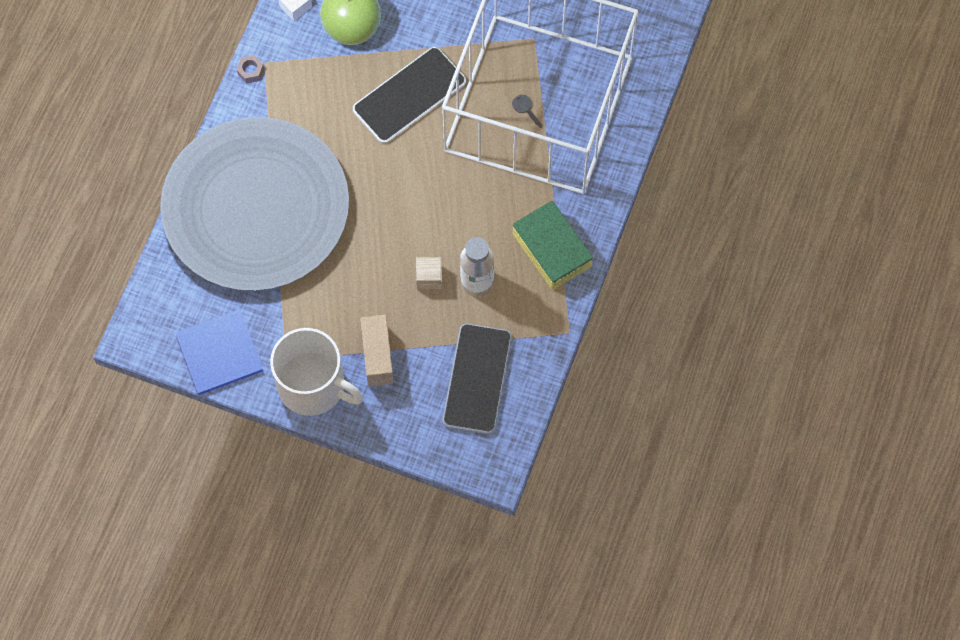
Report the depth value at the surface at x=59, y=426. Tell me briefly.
I'd say 3.44 metres.
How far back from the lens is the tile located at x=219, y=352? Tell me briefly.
2.79 metres, roughly.
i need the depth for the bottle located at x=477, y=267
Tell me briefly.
2.74 metres.
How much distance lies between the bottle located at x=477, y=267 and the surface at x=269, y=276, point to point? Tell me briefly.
Roughly 0.28 metres in a straight line.
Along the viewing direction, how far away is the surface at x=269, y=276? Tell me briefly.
I'd say 2.82 metres.
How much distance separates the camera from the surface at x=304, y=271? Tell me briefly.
Close to 2.81 metres.
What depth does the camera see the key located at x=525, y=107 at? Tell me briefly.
The camera is 2.91 metres from the key located at x=525, y=107.
